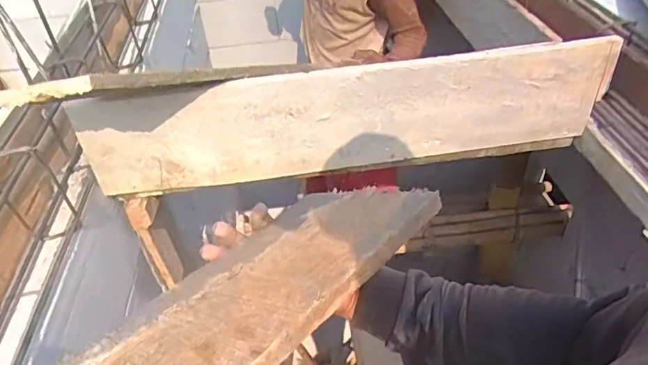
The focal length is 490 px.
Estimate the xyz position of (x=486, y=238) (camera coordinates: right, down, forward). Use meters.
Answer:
(0.792, 0.274, 2.371)

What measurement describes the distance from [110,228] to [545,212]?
2255mm

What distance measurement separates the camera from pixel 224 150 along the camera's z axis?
0.776 m

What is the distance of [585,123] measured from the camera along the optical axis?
0.885 meters

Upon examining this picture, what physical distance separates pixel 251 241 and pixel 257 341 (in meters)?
0.177

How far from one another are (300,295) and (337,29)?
3.688ft

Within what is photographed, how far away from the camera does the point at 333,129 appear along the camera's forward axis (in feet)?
2.595

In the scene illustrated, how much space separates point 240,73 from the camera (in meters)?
0.727

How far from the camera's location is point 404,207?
0.459m

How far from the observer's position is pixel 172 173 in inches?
31.34

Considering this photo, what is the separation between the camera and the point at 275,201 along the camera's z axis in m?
2.385

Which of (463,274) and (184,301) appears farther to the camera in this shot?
(463,274)

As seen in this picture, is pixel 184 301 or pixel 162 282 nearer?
pixel 184 301

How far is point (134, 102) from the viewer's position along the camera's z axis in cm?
71.5

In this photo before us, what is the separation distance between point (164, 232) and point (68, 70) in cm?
37.8

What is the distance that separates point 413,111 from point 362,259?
45.6 centimetres

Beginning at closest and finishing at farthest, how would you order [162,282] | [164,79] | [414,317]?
[414,317] → [164,79] → [162,282]

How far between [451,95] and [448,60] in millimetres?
63

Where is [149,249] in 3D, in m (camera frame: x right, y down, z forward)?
(-0.352, 0.134, 0.979)

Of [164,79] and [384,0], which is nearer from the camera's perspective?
[164,79]

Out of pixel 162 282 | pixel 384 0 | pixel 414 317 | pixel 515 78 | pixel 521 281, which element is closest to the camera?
pixel 414 317

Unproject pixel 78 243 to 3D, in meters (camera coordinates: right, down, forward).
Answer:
(-0.358, 0.089, 0.708)

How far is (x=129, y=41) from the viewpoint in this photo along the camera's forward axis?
3.717 ft
